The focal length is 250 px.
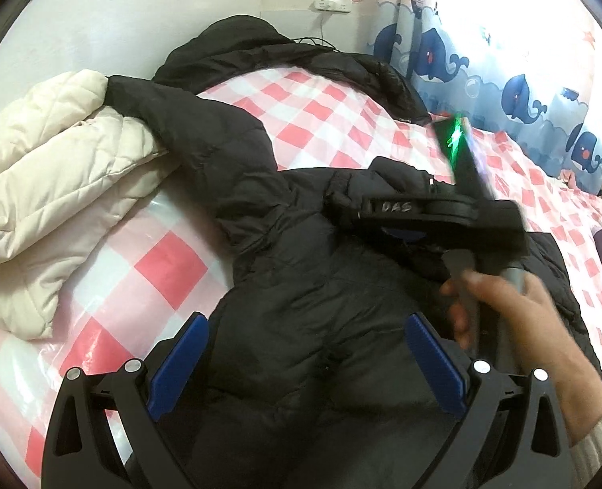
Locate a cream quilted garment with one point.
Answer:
(55,184)

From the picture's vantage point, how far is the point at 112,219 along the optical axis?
166 mm

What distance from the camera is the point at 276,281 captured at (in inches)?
7.06

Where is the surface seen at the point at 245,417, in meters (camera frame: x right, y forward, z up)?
(-0.038, 0.132, -0.116)

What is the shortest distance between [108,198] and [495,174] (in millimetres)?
784

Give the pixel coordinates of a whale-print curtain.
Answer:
(506, 77)

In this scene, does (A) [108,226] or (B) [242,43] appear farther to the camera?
(B) [242,43]

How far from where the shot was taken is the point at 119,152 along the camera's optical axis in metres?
0.145

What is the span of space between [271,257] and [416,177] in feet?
1.031

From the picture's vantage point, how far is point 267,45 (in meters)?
0.447

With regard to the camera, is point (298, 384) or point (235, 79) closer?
point (298, 384)

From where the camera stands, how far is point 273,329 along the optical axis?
16.1 cm

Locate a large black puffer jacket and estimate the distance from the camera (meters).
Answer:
[307,288], 0.183 meters

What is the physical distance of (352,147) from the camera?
1.468 feet

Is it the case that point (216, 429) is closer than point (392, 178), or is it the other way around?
point (216, 429)

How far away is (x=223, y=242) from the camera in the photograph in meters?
0.252

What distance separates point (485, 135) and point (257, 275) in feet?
3.052

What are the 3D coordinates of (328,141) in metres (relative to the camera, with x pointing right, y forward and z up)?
(0.051, 0.425, 0.191)

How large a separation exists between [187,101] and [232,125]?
5.5cm

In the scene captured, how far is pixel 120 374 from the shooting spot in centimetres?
5.8
